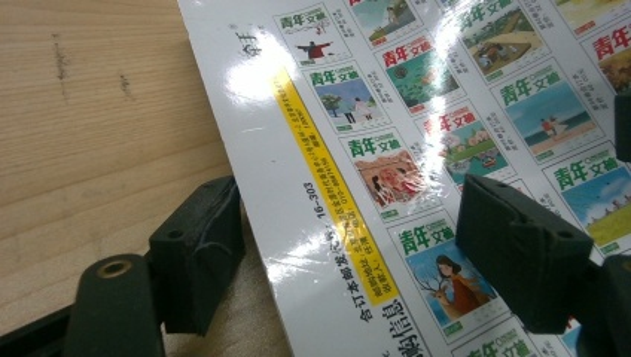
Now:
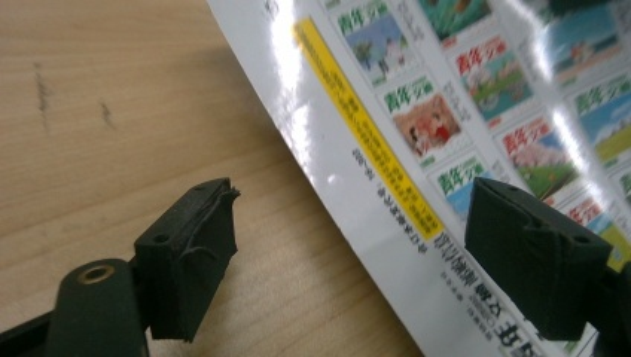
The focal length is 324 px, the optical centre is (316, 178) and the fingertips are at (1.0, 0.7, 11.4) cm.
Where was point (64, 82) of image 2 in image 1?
[82, 52]
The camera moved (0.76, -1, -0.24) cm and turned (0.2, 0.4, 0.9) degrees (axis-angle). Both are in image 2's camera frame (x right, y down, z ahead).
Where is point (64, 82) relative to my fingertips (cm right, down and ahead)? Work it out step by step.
Match in image 1: (82, 52)
Lens distortion: small
Without the rotation = (82, 52) rotated by (-0.2, -0.4, -0.9) degrees = (77, 56)
Parallax in y = 56 - 82 = -26 px
Pixels from centre = 56 - 178 = -122 px
Depth = (focal length * move down - pixels from centre * move ahead) / parallax = (324 * (-1) - (-122) * (-0.24)) / (-26) = (-324 - 29.28) / (-26) = -353.28 / (-26) = 13.6 cm
Right of the camera = (x - centre x) * depth / focal length = (64 - 316) * 13.6 / 324 = -10.6 cm
Down from the camera = (y - centre y) * depth / focal length = (82 - 178) * 13.6 / 324 = -4.0 cm
Offset = (right, down, depth) - fingertips = (-10.6, -4.0, 13.6) - (1.0, 0.7, 11.4) = (-11.6, -4.7, 2.2) cm
If I closed now, would that point be between the fingertips? no
